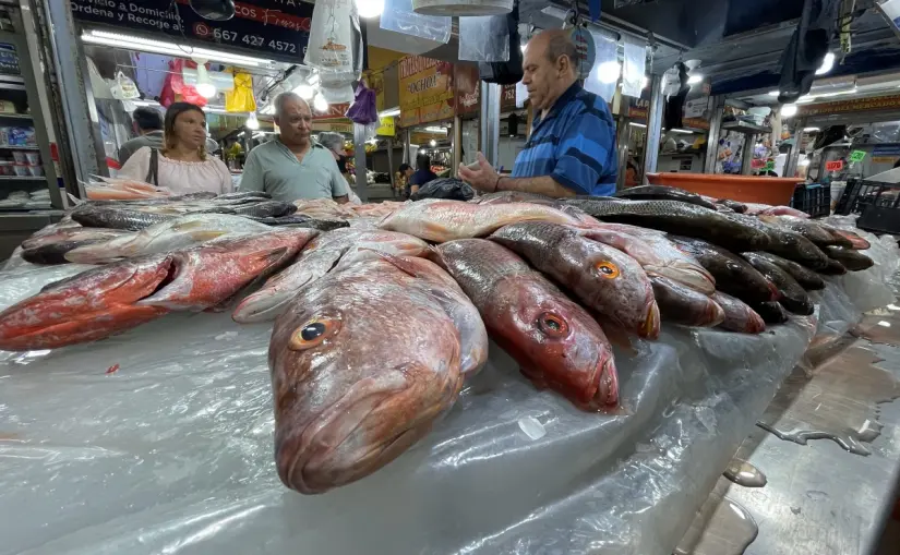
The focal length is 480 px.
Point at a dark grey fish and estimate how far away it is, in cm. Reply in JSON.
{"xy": [679, 220], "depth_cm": 113.2}
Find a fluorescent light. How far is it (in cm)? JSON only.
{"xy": [172, 49], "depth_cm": 308.4}
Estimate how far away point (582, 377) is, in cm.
72.4
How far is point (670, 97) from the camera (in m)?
4.078
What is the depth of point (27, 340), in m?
0.782
